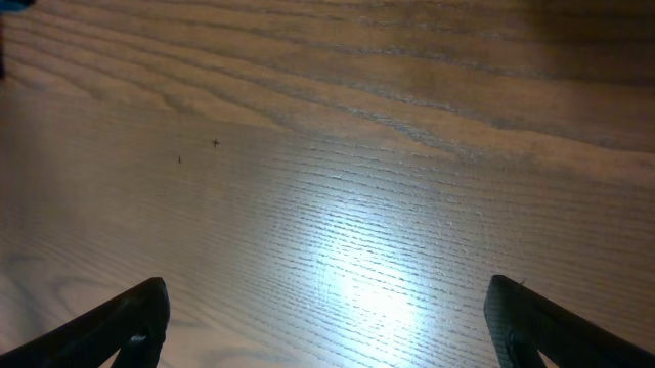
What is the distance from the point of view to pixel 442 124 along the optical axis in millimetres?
185

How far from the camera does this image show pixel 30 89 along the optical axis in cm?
30.2

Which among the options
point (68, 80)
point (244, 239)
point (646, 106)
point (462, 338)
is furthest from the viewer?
point (68, 80)

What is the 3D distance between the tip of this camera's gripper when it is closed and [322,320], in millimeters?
164

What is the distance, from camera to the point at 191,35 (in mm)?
228

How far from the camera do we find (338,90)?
7.92 inches

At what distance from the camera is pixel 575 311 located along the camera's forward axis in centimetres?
18.2

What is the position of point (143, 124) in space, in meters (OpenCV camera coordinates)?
(-0.143, -0.046, 0.262)

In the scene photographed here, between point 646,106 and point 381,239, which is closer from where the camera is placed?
point 646,106

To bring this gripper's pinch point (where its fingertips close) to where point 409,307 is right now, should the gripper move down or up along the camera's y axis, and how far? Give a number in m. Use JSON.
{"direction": "down", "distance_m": 0.047}

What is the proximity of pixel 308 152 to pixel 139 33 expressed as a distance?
0.518ft

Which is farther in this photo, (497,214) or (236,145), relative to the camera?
(236,145)

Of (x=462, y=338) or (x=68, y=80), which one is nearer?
(x=462, y=338)

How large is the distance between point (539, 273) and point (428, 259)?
0.197 ft

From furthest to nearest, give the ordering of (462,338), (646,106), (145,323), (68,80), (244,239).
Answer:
1. (68,80)
2. (244,239)
3. (462,338)
4. (646,106)
5. (145,323)

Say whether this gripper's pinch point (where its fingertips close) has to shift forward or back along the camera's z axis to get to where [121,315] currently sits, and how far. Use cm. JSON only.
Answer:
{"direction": "back", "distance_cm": 2.0}

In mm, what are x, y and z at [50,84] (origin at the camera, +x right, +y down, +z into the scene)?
(-242, -87, 291)

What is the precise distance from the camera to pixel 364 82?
19.4cm

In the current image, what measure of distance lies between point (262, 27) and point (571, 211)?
20.6cm

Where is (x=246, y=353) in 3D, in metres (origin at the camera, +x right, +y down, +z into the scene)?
(-0.067, 0.146, 0.281)

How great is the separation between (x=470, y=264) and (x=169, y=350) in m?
0.289

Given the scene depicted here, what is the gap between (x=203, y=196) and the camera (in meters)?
0.258

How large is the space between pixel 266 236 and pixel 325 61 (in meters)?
0.129

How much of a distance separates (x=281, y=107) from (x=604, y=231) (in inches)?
7.59

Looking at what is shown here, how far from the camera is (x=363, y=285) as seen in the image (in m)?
0.225

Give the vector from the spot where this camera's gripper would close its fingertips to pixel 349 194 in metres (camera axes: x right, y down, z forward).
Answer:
(0.016, -0.027, 0.119)

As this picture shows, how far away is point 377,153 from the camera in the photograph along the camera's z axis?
20.1 cm
